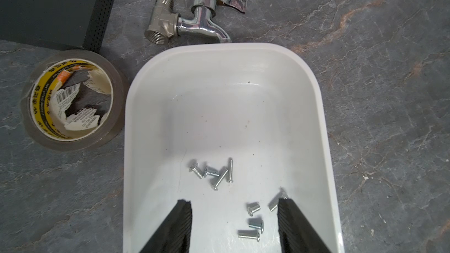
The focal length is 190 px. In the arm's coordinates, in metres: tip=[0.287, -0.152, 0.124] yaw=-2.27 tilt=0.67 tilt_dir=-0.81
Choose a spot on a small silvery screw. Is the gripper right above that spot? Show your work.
Small silvery screw: at (224, 170)
Spot straight below the gripper: (223, 176)
Error right in the image ≈ 0.001 m
Error up in the image ≈ 0.006 m
Image right, in the arm's axes = (cos(yaw), sin(yaw)) = (cos(-2.27), sin(-2.27)) = (-0.644, -0.765)
Image up, in the arm's axes = (-sin(yaw), cos(yaw)) = (0.765, -0.644)
Move = error right · image right + error up · image up = 0.001 · (-0.644, -0.765) + 0.006 · (0.765, -0.644) = (0.004, -0.005) m
New position = tip + move = (0.287, -0.152) + (0.004, -0.005) = (0.291, -0.157) m
Distance to move = √(0.004² + (-0.005)²) = 0.006 m
Lined up (within 0.02 m)? 0.006 < 0.02, so yes
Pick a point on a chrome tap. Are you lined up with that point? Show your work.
Chrome tap: at (167, 25)
Spot straight below the gripper: (223, 176)
Error right in the image ≈ -0.063 m
Error up in the image ≈ 0.155 m
Image right, in the arm's axes = (cos(yaw), sin(yaw)) = (cos(-2.27), sin(-2.27)) = (-0.644, -0.765)
Image up, in the arm's axes = (-sin(yaw), cos(yaw)) = (0.765, -0.644)
Move = error right · image right + error up · image up = -0.063 · (-0.644, -0.765) + 0.155 · (0.765, -0.644) = (0.159, -0.052) m
New position = tip + move = (0.287, -0.152) + (0.159, -0.052) = (0.446, -0.204) m
Distance to move = √(0.159² + (-0.052)²) = 0.167 m
Lined up (within 0.02 m)? 0.167 ≥ 0.02, so no
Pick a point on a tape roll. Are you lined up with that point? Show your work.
Tape roll: at (47, 77)
Spot straight below the gripper: (223, 176)
Error right in the image ≈ -0.186 m
Error up in the image ≈ 0.098 m
Image right, in the arm's axes = (cos(yaw), sin(yaw)) = (cos(-2.27), sin(-2.27)) = (-0.644, -0.765)
Image up, in the arm's axes = (-sin(yaw), cos(yaw)) = (0.765, -0.644)
Move = error right · image right + error up · image up = -0.186 · (-0.644, -0.765) + 0.098 · (0.765, -0.644) = (0.195, 0.079) m
New position = tip + move = (0.287, -0.152) + (0.195, 0.079) = (0.482, -0.073) m
Distance to move = √(0.195² + 0.079²) = 0.210 m
Lined up (within 0.02 m)? 0.210 ≥ 0.02, so no
